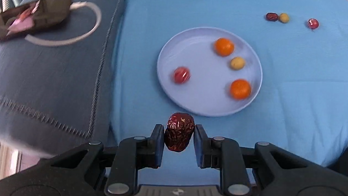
How wide is the red fruit located at (x=182, y=75), for grasping purposes, in cm? Format: JSON -> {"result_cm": 3.1}
closest to cam between the yellowish fruit located at (x=238, y=63) and the dark blue padded armrest located at (x=56, y=72)? Format: JSON -> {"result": "dark blue padded armrest"}
The yellow fruit located at (x=284, y=18) and the red fruit located at (x=182, y=75): which one is nearer to the camera? Format: JSON -> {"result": "red fruit"}
